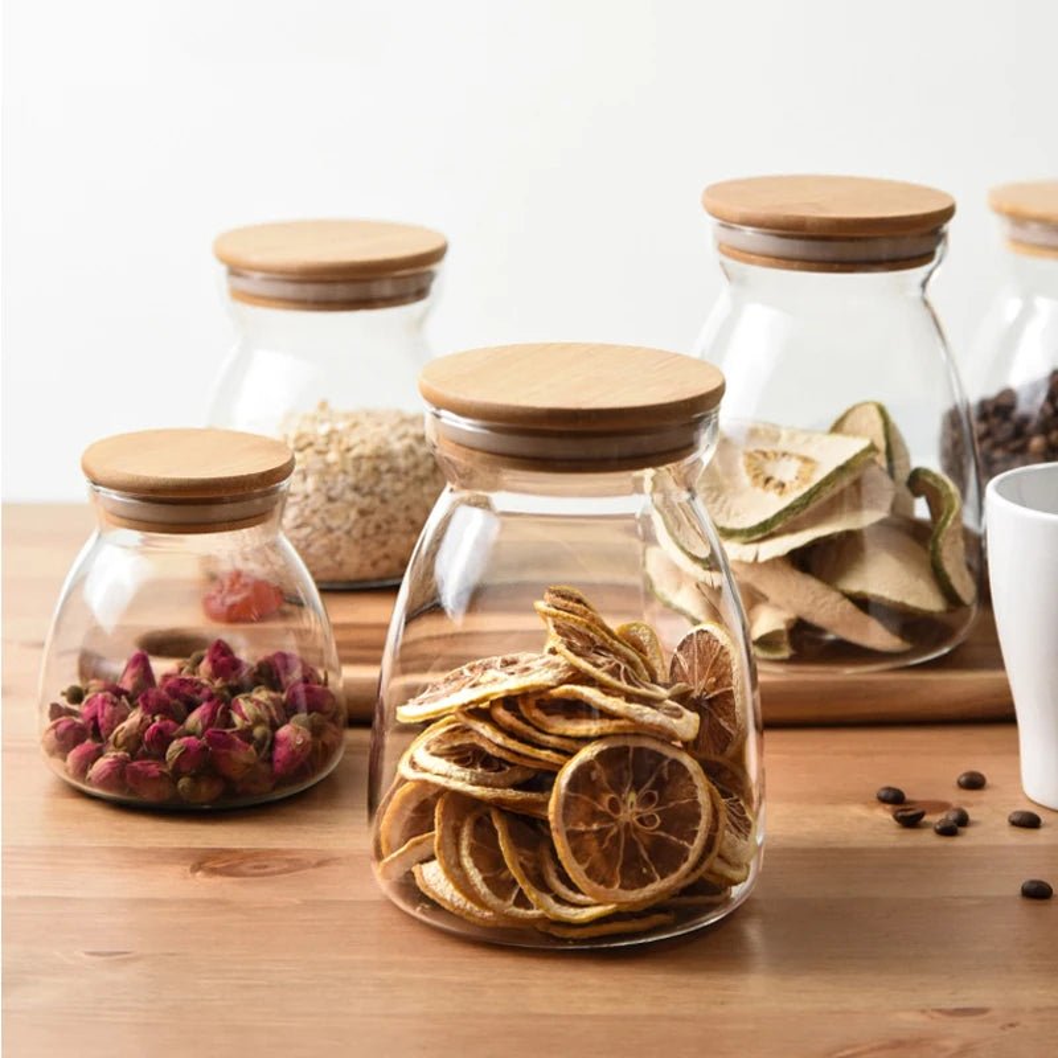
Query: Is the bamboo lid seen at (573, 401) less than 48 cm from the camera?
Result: no
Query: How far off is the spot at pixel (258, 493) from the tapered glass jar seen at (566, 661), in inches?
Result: Estimated: 4.7 in.
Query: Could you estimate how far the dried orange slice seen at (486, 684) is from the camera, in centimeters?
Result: About 72.2 cm from the camera.
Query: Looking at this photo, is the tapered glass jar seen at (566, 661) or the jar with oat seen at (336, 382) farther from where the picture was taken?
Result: It's the jar with oat.
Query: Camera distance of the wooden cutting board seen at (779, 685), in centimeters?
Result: Around 86.4 cm.
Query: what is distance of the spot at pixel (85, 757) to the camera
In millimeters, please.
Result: Somewhere near 797 mm.
